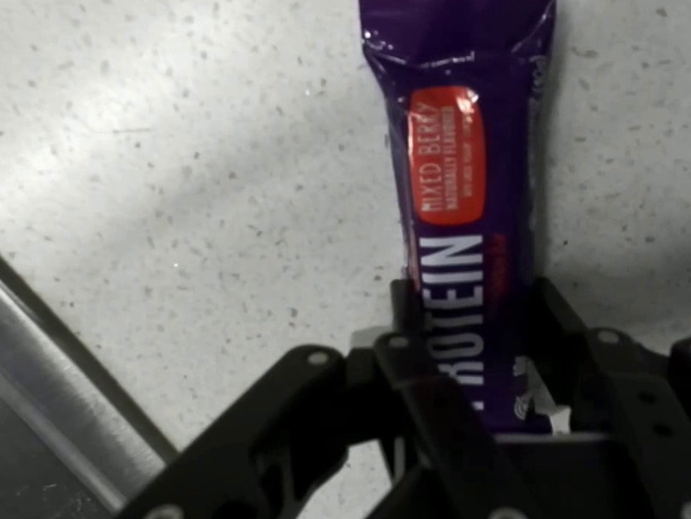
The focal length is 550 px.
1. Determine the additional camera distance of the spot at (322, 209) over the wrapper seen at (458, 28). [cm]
4.5 centimeters behind.
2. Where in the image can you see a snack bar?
(465, 214)
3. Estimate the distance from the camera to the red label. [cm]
The red label sits about 13.4 centimeters away.
